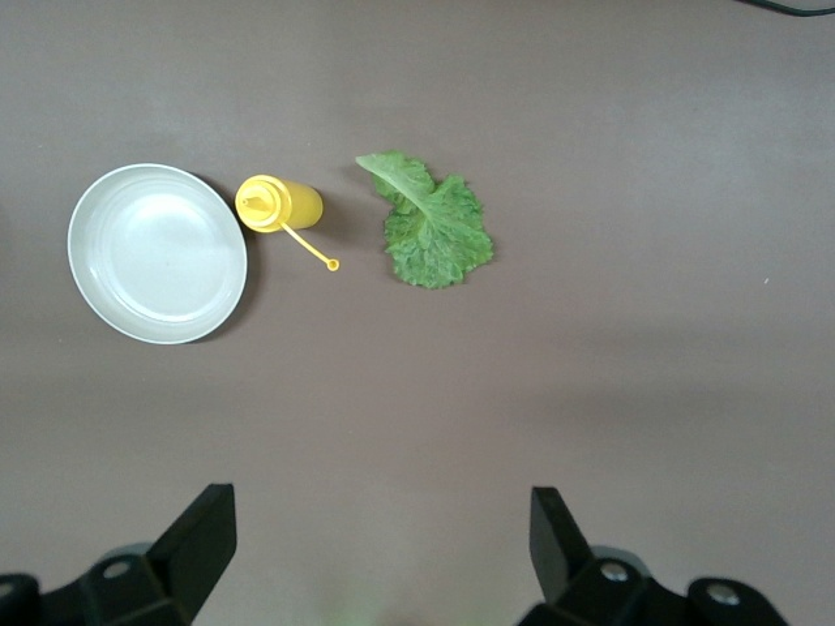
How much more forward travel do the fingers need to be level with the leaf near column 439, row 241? around 39.6 centimeters
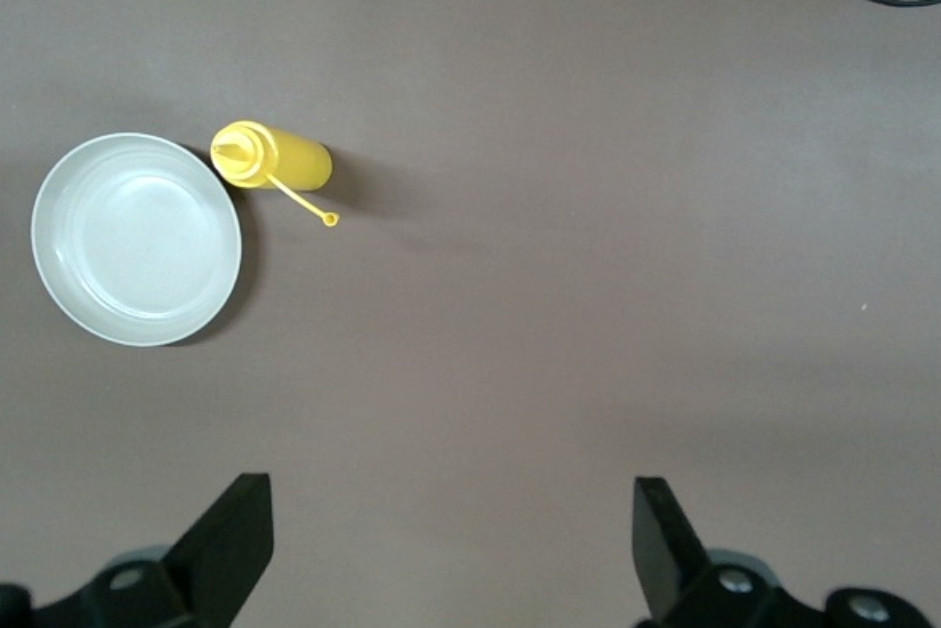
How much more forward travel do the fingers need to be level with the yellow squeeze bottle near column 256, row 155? around 28.1 centimeters
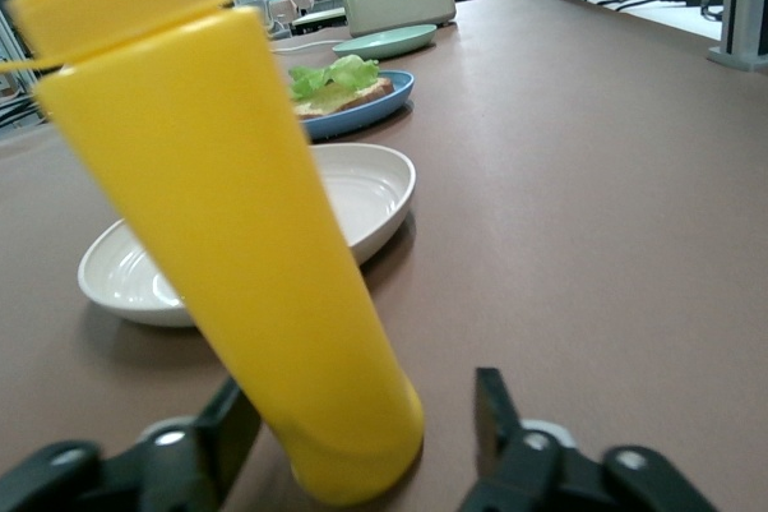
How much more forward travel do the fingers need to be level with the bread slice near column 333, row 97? around 38.7 centimeters
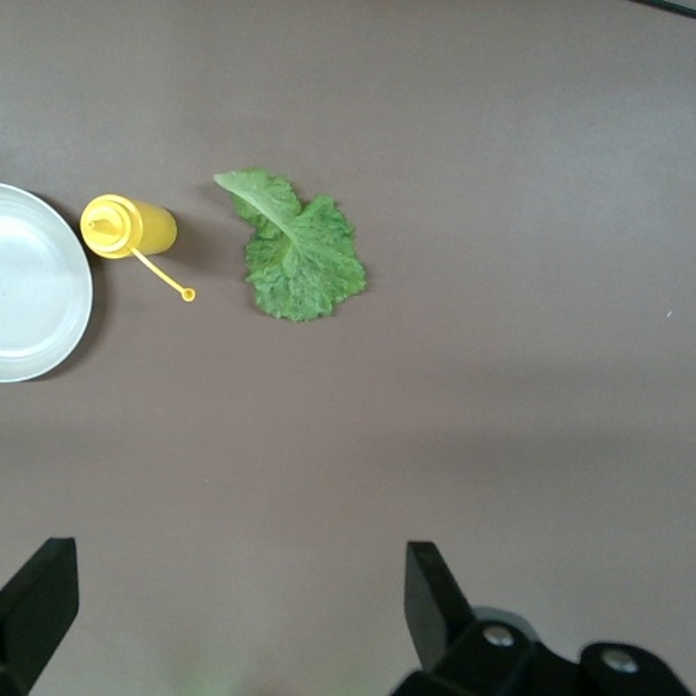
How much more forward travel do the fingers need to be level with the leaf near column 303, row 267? around 39.5 centimeters
